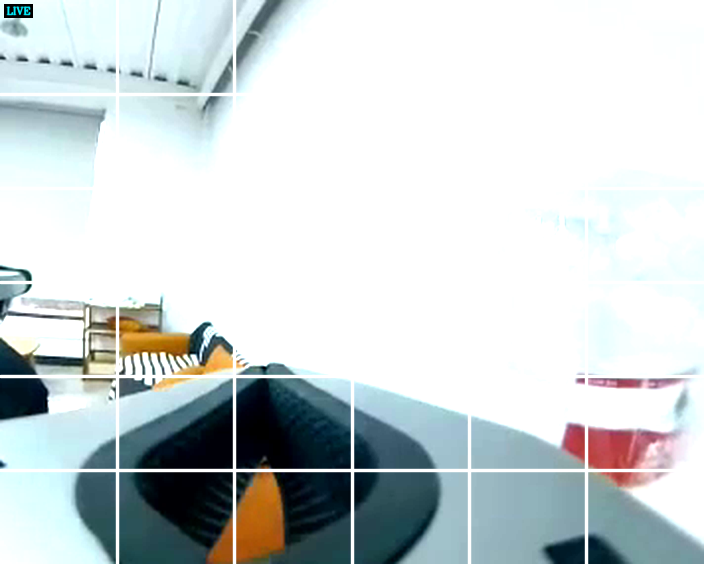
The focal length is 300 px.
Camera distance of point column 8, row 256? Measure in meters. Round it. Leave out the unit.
1.5

